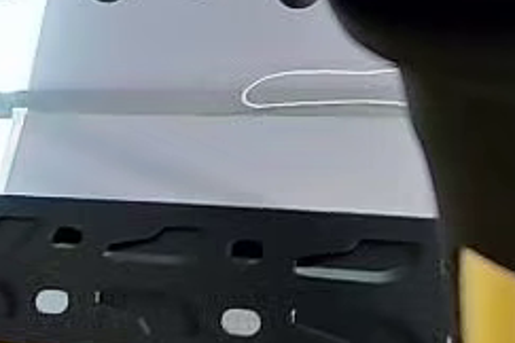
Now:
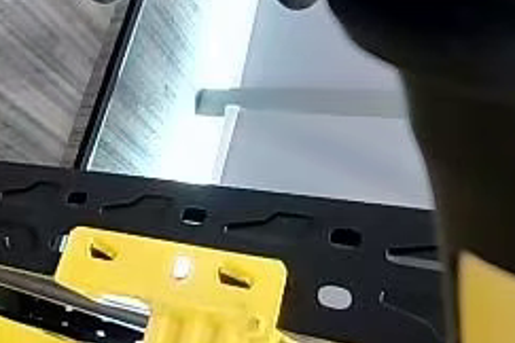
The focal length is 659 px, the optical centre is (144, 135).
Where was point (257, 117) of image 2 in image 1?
[42, 119]
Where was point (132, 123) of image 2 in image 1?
out of view
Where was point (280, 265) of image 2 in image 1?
out of view
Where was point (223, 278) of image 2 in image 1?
out of view
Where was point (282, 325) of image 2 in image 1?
out of view
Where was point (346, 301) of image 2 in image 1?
out of view
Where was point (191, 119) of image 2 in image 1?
out of view
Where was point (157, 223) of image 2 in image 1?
out of view
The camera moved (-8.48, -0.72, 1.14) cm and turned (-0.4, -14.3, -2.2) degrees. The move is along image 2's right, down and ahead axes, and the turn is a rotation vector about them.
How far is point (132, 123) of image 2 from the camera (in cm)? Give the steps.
In image 1: out of view, so can't triangulate
Depth ≈ 101.8 cm
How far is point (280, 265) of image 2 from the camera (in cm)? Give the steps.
In image 1: out of view, so can't triangulate
Depth ≈ 21.3 cm
